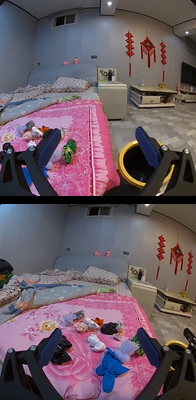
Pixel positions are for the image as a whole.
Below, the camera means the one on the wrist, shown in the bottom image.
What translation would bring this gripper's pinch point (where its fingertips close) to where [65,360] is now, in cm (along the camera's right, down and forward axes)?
(-10.5, 14.7, 10.0)

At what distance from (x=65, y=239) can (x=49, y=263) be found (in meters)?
0.967

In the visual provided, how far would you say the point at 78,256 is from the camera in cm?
228.6

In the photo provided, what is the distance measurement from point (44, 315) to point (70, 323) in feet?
0.672

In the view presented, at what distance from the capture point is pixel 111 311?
25.21 inches

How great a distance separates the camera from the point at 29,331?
0.336 meters

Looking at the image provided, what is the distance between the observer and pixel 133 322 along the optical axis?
0.512 metres

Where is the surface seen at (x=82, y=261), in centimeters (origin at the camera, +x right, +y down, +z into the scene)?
(-40.7, -105.5, 221.7)

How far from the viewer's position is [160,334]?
3.658 ft

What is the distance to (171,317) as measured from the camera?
1661 millimetres

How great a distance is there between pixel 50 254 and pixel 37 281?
135.3cm

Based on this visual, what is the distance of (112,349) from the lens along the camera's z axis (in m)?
0.320

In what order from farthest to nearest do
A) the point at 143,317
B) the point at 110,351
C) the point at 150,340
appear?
the point at 143,317 > the point at 110,351 > the point at 150,340

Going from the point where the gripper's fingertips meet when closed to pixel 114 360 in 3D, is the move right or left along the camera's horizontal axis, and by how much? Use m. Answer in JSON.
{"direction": "right", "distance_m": 0.046}

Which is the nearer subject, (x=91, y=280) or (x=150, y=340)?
(x=150, y=340)

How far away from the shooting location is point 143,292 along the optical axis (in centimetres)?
132.1

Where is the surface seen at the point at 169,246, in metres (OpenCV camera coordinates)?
(2.076, -1.641, 1.721)

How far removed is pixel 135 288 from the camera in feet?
4.379

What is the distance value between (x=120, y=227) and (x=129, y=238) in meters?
0.432

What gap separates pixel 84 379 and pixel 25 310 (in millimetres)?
579

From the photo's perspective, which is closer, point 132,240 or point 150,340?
point 150,340

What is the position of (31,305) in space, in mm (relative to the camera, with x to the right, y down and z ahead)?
(-476, 21, 540)

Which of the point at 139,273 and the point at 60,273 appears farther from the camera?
the point at 139,273

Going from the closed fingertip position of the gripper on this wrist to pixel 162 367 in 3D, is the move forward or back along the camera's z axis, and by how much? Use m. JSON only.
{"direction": "back", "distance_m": 0.089}

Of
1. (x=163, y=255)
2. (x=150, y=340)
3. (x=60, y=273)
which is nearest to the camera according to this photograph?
(x=150, y=340)

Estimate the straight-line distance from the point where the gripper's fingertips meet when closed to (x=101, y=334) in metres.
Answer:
0.307

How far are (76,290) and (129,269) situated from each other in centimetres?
167.2
